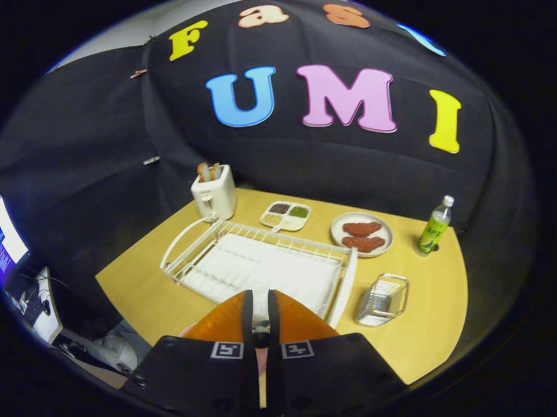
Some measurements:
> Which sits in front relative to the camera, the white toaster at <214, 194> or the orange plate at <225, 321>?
The orange plate.
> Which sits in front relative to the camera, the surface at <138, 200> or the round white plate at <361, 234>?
The round white plate at <361, 234>.
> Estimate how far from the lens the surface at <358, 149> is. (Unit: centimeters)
Approximately 67 centimeters.
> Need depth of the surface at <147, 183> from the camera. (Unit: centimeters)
Approximately 90 centimeters.
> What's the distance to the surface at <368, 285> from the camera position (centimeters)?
Approximately 39 centimeters.
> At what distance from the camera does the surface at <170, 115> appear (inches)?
Approximately 32 inches.
